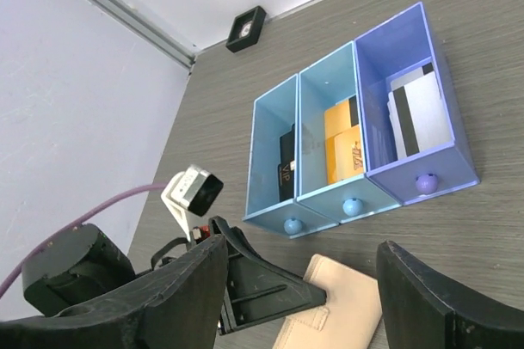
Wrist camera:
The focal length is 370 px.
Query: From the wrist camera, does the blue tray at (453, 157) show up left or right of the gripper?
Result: right
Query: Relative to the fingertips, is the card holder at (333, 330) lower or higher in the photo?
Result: lower
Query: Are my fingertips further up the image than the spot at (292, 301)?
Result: yes
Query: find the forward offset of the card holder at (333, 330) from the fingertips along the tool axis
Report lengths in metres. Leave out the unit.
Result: 0.041
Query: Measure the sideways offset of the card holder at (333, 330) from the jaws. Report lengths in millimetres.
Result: right 25
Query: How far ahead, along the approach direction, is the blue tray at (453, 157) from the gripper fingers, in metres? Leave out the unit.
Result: 0.132
